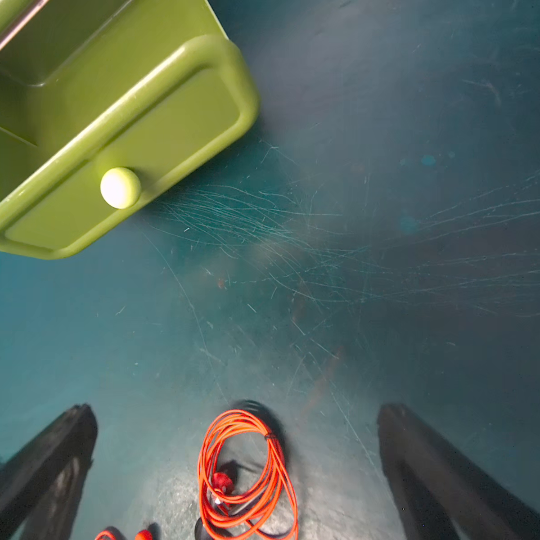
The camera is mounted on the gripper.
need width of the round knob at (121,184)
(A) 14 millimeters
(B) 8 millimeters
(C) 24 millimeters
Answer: (C) 24 millimeters
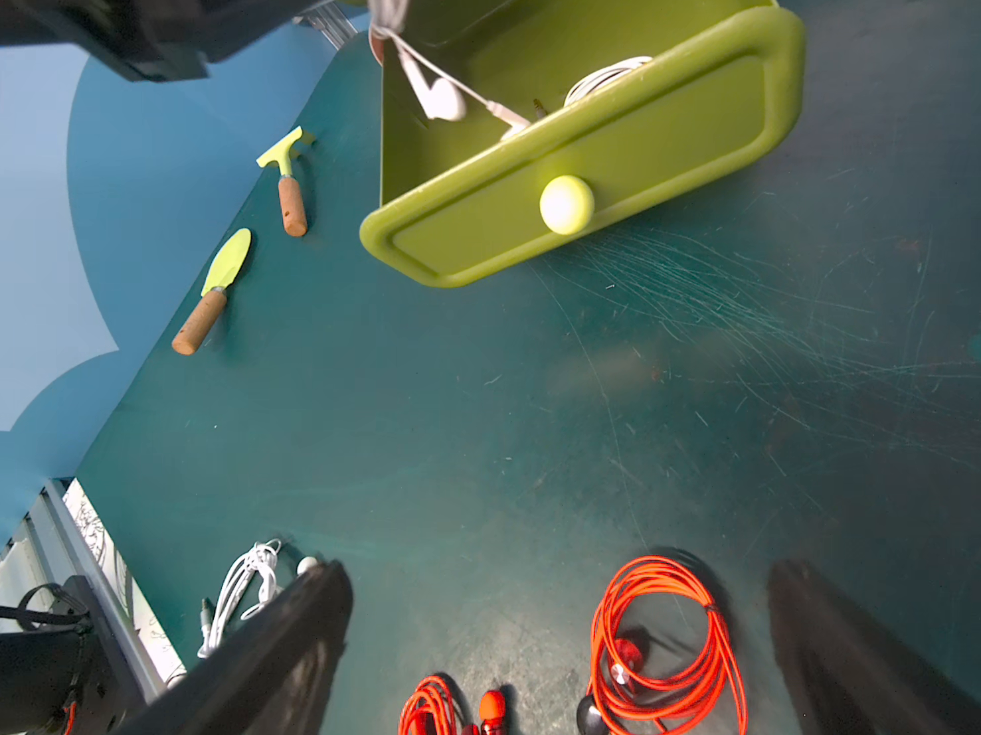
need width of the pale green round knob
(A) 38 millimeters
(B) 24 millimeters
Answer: (B) 24 millimeters
